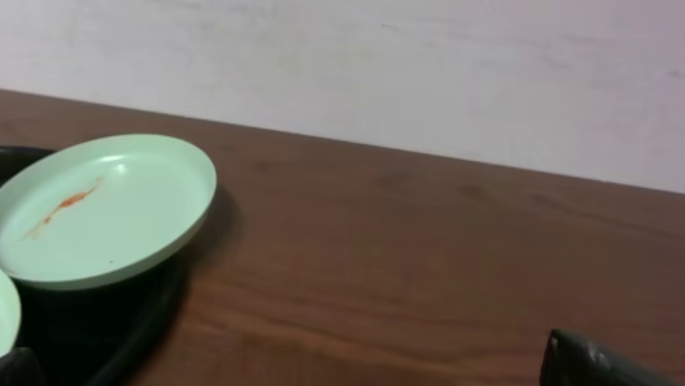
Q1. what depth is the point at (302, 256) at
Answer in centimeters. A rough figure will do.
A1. 41 centimeters.

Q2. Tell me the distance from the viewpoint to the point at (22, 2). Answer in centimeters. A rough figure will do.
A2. 57 centimeters.

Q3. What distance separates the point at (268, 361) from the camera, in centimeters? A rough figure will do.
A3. 31 centimeters.

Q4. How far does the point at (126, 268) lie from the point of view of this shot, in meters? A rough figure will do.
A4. 0.31 meters.

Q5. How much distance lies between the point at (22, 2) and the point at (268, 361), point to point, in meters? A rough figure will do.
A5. 0.55 meters.

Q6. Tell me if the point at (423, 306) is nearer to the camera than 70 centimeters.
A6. Yes.

